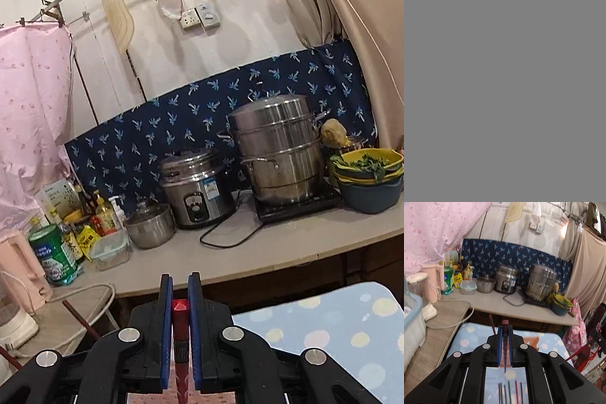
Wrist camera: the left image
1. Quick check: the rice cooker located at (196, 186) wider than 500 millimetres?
no
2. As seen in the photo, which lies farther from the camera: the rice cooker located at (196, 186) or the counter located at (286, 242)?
The rice cooker.
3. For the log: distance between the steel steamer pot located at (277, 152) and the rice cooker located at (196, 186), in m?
Roughly 0.308 metres in a straight line.
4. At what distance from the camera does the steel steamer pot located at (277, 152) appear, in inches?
28.0 inches.
